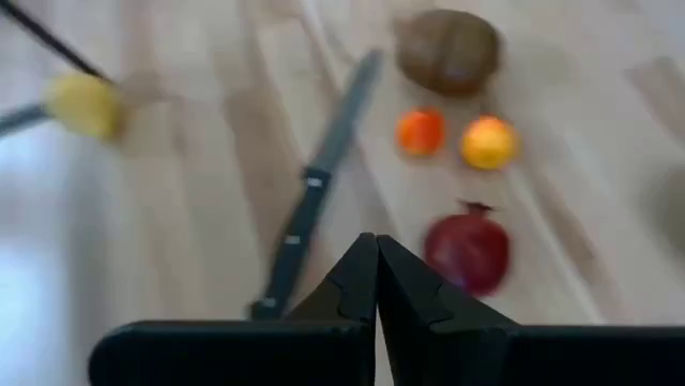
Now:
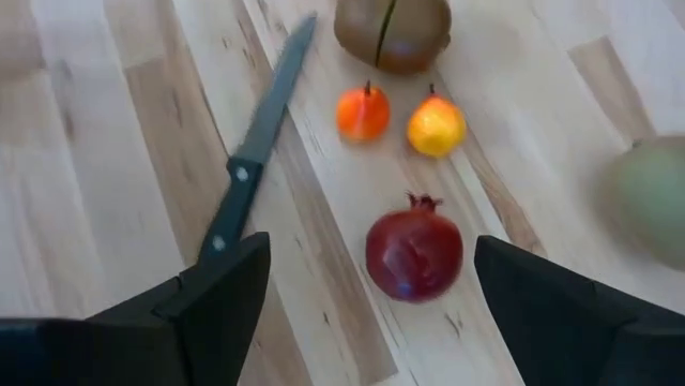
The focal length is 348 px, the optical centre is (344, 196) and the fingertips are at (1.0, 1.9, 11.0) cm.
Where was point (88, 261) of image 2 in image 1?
[187, 253]
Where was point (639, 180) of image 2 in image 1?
out of view
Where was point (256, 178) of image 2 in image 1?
[324, 186]
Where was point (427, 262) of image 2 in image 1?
[479, 260]
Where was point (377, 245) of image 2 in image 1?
[433, 244]
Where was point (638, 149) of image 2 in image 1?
out of view
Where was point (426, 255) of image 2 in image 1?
[478, 255]
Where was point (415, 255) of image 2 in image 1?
[467, 254]
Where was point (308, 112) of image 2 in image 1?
[371, 130]
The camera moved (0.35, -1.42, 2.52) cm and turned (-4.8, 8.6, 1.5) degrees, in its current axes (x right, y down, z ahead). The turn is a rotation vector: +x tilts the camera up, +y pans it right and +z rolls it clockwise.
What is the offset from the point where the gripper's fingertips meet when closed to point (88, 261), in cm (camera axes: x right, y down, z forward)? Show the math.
Match in image 1: (187, 253)
Lens distortion: small
Without the rotation = (187, 253) rotated by (4.8, -8.6, -1.5) degrees = (123, 232)
Disparity in x = 123 - 88 = 35 px
Pixels from centre = 123 - 344 = -221 px
Depth = (focal length × move right - pixels from centre × move ahead) / disparity = (348 × 0.35 - (-221) × 2.52) / 35 = (121.8 - (-556.92)) / 35 = 678.72 / 35 = 19.4 cm
Right of the camera ≈ -14.5 cm
Down from the camera ≈ 3.7 cm
Offset = (right, down, depth) - fingertips = (-14.5, 3.7, 19.4) - (1.0, 1.9, 11.0) = (-15.5, 1.8, 8.4) cm
Between the fingers? no
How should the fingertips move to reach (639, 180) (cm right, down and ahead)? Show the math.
Match in image 1: out of view, so can't triangulate
Depth by eye ≈ 17.2 cm
Right of the camera ≈ 14.8 cm
Down from the camera ≈ -0.8 cm
Offset = (right, down, depth) - fingertips = (14.8, -0.8, 17.2) - (1.0, 1.9, 11.0) = (13.8, -2.7, 6.2) cm
Between the fingers? no
